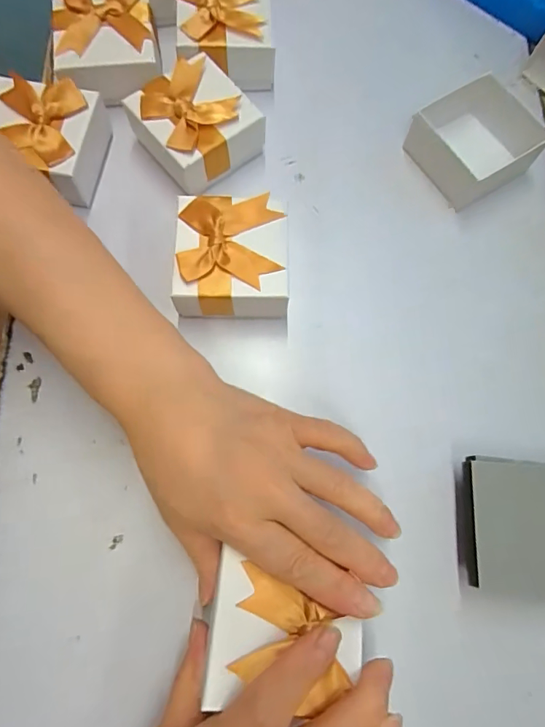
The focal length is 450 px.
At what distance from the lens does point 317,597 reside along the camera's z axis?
206mm

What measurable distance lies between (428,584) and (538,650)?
0.208 feet

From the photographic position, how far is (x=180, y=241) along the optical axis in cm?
28.3

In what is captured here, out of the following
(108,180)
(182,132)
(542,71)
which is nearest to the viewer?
(182,132)

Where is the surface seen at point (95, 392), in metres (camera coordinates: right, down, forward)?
(-0.086, 0.014, 0.219)

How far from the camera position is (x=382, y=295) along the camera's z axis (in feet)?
0.998

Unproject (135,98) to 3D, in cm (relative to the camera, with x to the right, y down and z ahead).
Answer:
(-9.2, -17.8, 30.1)

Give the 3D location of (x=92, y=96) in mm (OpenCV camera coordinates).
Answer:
(-122, -180, 302)

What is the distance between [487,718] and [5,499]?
0.955 feet

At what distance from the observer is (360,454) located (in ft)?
0.769

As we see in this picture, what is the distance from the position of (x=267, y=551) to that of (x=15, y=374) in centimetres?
19.6

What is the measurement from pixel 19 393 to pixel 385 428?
0.232 meters

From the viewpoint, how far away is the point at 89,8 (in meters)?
0.318

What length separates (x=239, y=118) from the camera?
0.298 metres

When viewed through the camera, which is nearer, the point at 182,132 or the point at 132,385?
the point at 132,385

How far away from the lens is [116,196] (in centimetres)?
32.0

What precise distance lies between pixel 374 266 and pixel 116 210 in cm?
18.5

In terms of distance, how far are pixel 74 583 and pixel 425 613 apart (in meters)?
0.198

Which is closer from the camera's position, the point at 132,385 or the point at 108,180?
the point at 132,385

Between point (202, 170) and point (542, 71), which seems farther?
point (542, 71)

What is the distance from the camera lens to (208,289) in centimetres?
26.4

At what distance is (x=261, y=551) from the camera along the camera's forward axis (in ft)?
0.676

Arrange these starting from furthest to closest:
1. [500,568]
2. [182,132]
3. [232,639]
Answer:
[182,132] → [500,568] → [232,639]
